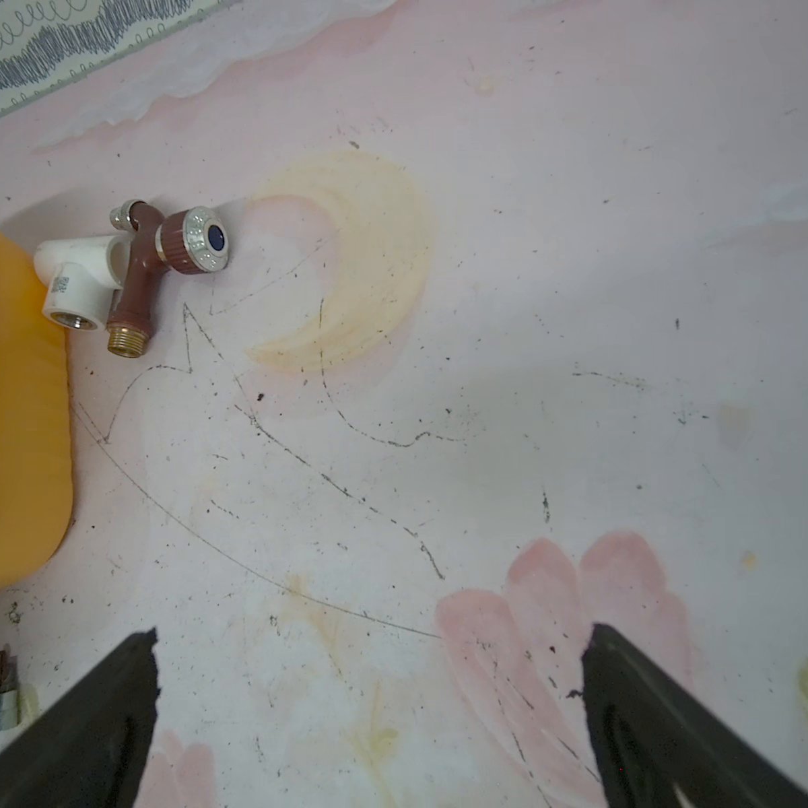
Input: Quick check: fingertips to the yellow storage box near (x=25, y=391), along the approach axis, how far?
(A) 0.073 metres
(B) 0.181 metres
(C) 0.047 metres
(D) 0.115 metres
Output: B
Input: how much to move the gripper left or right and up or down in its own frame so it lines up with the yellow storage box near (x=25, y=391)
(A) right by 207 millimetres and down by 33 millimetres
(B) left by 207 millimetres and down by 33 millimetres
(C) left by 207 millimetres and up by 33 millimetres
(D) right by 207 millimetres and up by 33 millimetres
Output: B
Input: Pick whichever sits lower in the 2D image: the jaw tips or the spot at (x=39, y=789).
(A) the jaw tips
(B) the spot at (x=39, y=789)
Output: B
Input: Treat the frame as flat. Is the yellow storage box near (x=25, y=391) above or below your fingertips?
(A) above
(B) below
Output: A
